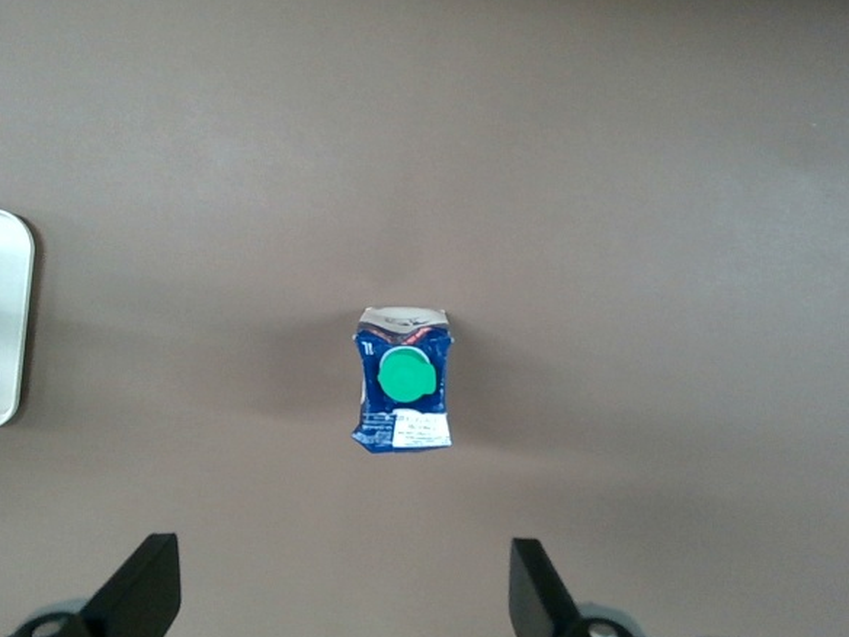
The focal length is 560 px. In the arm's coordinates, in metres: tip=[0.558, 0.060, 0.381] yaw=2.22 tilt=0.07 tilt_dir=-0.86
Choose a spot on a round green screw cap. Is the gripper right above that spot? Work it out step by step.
Round green screw cap: pixel (407, 374)
Where the gripper would land: (388, 407)
Offset right in the image ≈ 0.012 m
Offset up in the image ≈ 0.021 m
Image right, in the arm's axes = (cos(yaw), sin(yaw)) = (cos(2.22), sin(2.22)) = (-0.605, 0.797)
Image up, in the arm's axes = (-sin(yaw), cos(yaw)) = (-0.797, -0.605)
Move = offset right * image right + offset up * image up = 0.012 * (-0.605, 0.797) + 0.021 * (-0.797, -0.605) = (-0.024, -0.003) m
Target = tip + move = (0.558, 0.060) + (-0.024, -0.003) = (0.534, 0.057) m
Length of the move = sqrt((-0.024)^2 + (-0.003)^2) = 0.024 m
Lined up (within 0.02 m)? 0.024 >= 0.02, so no
